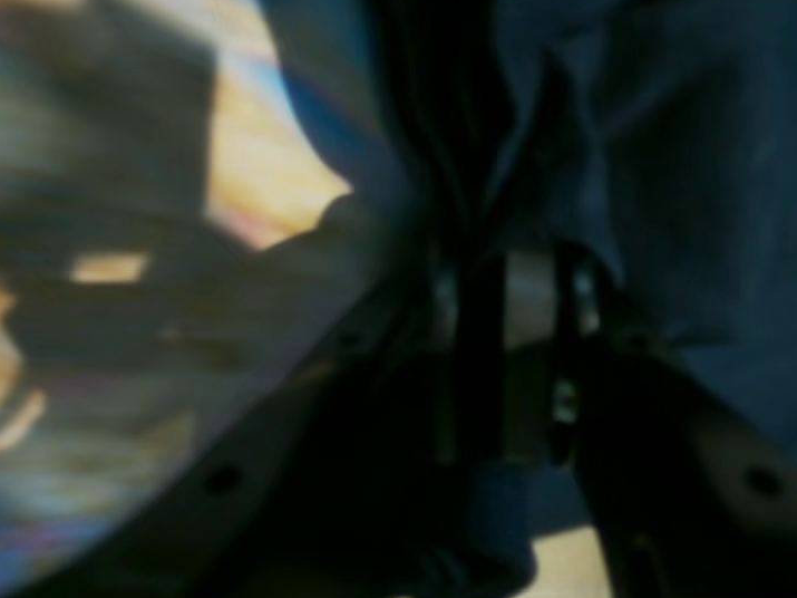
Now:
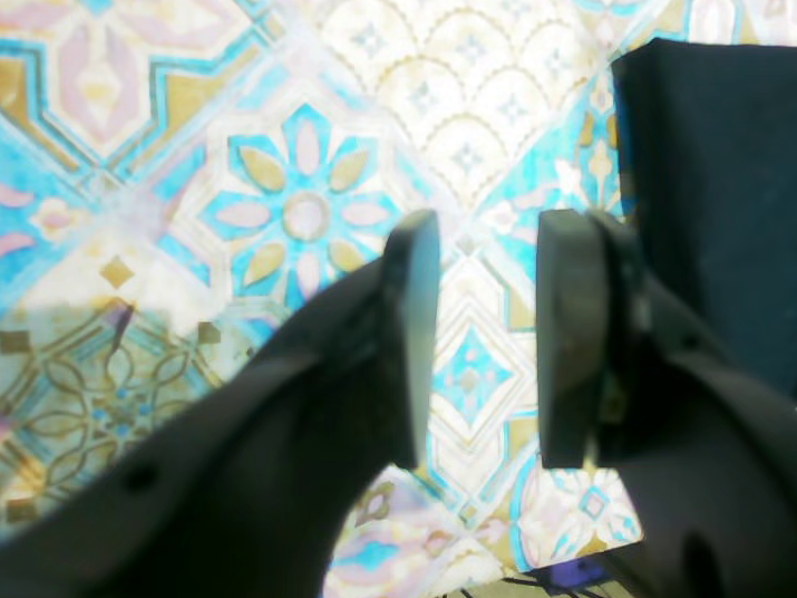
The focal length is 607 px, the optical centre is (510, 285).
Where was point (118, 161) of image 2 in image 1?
out of view
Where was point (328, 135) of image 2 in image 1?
out of view
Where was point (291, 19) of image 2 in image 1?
out of view
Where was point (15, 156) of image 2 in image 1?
out of view
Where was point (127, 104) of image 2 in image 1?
out of view
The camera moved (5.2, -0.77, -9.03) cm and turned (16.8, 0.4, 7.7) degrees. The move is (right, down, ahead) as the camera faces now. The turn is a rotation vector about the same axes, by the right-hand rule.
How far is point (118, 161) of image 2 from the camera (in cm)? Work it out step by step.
Same point in image 1: out of view, so can't triangulate
Depth by eye ≈ 19.0 cm
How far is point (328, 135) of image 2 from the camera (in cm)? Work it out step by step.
Same point in image 1: out of view, so can't triangulate
Depth by eye ≈ 21.6 cm
